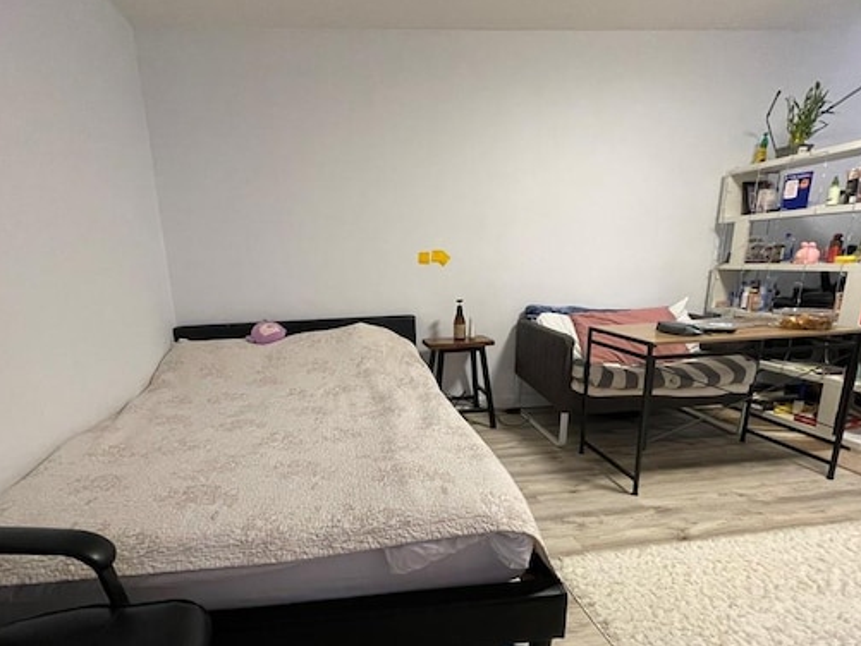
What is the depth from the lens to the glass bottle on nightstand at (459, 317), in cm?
297.5
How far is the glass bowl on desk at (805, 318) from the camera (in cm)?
206.0
